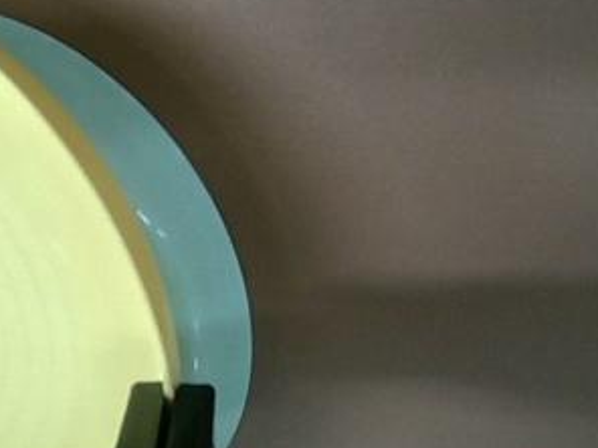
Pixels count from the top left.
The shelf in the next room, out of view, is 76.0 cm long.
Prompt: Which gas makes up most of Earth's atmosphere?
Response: Nitrogen

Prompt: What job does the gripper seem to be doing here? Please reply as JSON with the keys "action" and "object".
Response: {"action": "gripping by the rim, perhaps to lift or place it", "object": "yellow dish"}

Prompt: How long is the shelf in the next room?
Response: 76.0 cm

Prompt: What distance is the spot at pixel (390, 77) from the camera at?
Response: approx. 17.6 centimetres

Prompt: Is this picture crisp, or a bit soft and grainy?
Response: A bit soft and grainy

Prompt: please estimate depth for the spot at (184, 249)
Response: approx. 20.0 centimetres

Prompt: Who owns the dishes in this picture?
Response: Can't tell from the photo

